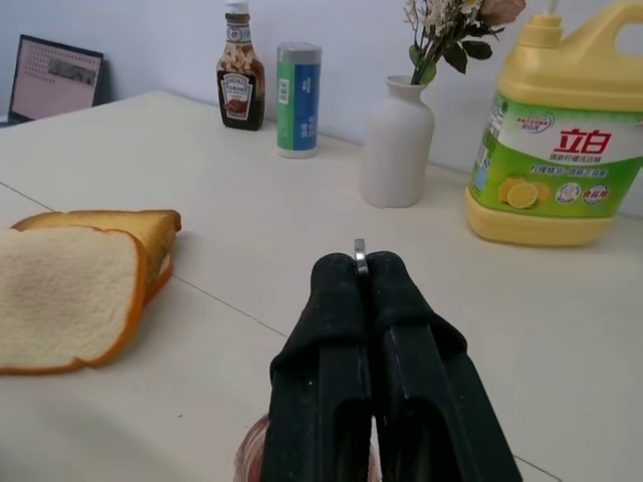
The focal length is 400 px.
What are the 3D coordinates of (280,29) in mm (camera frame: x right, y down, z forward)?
(-55, -331, 612)

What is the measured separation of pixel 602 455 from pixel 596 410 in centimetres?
3.4

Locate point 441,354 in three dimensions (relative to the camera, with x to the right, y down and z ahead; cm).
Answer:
(2.2, 2.0, 6.9)

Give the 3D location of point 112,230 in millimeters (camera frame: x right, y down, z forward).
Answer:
(-156, -9, 300)

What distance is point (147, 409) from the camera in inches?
9.73

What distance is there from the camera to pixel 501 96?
0.36 meters

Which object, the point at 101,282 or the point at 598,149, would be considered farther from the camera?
the point at 598,149

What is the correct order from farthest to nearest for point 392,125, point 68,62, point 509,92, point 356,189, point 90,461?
point 68,62 → point 356,189 → point 392,125 → point 509,92 → point 90,461

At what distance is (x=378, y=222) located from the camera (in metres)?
0.44

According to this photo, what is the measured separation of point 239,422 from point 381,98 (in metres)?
0.35

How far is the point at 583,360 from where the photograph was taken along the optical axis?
29.7 centimetres

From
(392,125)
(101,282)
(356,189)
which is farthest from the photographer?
(356,189)

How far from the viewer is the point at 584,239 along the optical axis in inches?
15.60

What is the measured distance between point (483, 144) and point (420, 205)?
0.351 feet

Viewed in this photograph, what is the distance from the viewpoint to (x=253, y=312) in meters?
0.32

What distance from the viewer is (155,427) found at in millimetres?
238

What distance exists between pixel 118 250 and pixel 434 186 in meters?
0.39

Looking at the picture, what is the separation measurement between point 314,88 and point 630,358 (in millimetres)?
439

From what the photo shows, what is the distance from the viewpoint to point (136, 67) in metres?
0.83

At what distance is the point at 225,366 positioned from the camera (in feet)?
0.91

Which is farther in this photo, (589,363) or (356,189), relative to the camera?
(356,189)

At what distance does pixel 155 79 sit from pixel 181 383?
74.0cm

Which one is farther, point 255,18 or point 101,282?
point 255,18
